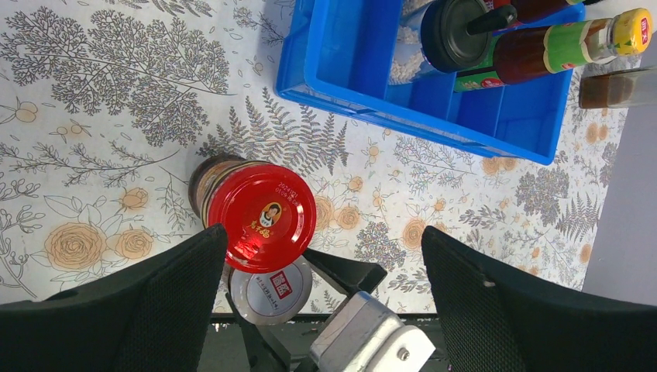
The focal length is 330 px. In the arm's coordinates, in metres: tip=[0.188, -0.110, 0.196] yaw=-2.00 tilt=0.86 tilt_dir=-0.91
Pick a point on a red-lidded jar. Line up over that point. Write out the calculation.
Red-lidded jar: pixel (249, 195)
Going straight down, the gripper lands at: (283, 210)
Gap right in the picture ≈ -0.019 m
Gap up in the picture ≈ 0.010 m
Picture right, in the arm's axes = (cos(yaw), sin(yaw)) = (cos(-2.00), sin(-2.00)) = (-0.416, -0.909)
Picture up, in the arm's axes = (-sin(yaw), cos(yaw)) = (0.909, -0.416)
Move = gap right × picture right + gap up × picture up = -0.019 × (-0.416, -0.909) + 0.010 × (0.909, -0.416) = (0.017, 0.013) m
Target = tip + move = (0.188, -0.110) + (0.017, 0.013) = (0.205, -0.097) m
Length of the move = √(0.017² + 0.013²) = 0.021 m
Lined up to begin with (within 0.02 m)? 0.021 ≥ 0.02, so no
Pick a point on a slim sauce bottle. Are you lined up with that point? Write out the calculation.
Slim sauce bottle: pixel (539, 52)
Going straight down, the gripper lands at: (283, 210)
Gap right in the picture ≈ 0.248 m
Gap up in the picture ≈ 0.122 m
Picture right, in the arm's axes = (cos(yaw), sin(yaw)) = (cos(-2.00), sin(-2.00)) = (-0.416, -0.909)
Picture up, in the arm's axes = (-sin(yaw), cos(yaw)) = (0.909, -0.416)
Move = gap right × picture right + gap up × picture up = 0.248 × (-0.416, -0.909) + 0.122 × (0.909, -0.416) = (0.008, -0.276) m
Target = tip + move = (0.188, -0.110) + (0.008, -0.276) = (0.196, -0.386) m
Length of the move = √(0.008² + (-0.276)²) = 0.276 m
Lined up (within 0.02 m)? 0.276 ≥ 0.02, so no
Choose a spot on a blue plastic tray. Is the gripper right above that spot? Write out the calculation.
Blue plastic tray: pixel (484, 124)
Going straight down, the gripper lands at: (283, 210)
Gap right in the picture ≈ 0.289 m
Gap up in the picture ≈ 0.064 m
Picture right, in the arm's axes = (cos(yaw), sin(yaw)) = (cos(-2.00), sin(-2.00)) = (-0.416, -0.909)
Picture up, in the arm's axes = (-sin(yaw), cos(yaw)) = (0.909, -0.416)
Move = gap right × picture right + gap up × picture up = 0.289 × (-0.416, -0.909) + 0.064 × (0.909, -0.416) = (-0.062, -0.289) m
Target = tip + move = (0.188, -0.110) + (-0.062, -0.289) = (0.126, -0.399) m
Length of the move = √((-0.062)² + (-0.289)²) = 0.296 m
Lined up (within 0.02 m)? 0.296 ≥ 0.02, so no
